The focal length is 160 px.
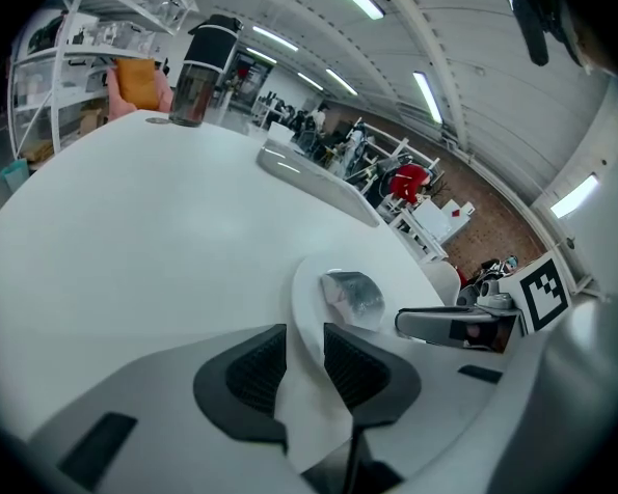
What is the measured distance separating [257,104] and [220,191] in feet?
20.732

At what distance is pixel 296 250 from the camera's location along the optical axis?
191mm

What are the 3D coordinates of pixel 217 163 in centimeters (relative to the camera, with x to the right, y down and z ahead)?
(-15.2, -14.0, 22.2)

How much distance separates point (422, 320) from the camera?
0.440 feet

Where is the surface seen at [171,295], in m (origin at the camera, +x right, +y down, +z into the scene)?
(-0.097, 0.034, 0.088)

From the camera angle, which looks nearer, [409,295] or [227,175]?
[227,175]

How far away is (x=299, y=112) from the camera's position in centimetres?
417.1

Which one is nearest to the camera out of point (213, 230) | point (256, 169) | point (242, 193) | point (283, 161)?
point (213, 230)

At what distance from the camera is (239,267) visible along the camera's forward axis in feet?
0.441

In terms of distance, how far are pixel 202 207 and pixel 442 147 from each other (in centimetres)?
458.1

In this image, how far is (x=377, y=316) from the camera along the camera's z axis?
0.142 metres

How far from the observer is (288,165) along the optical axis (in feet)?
1.245

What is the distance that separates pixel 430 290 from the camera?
1.202 ft

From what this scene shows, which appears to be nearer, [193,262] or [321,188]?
[193,262]

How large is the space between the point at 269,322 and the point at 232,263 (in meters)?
0.061

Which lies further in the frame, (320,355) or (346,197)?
(346,197)

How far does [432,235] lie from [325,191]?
1514 millimetres

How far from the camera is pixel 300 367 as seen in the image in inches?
4.03

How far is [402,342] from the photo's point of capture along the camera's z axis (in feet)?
0.224

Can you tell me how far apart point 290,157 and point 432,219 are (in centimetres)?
153.2

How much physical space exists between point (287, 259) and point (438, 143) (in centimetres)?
455.9

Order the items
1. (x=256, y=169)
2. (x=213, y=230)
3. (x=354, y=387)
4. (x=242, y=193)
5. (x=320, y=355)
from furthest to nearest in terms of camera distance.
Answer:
1. (x=256, y=169)
2. (x=242, y=193)
3. (x=213, y=230)
4. (x=320, y=355)
5. (x=354, y=387)

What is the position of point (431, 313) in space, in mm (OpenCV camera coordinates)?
(124, 68, 129)
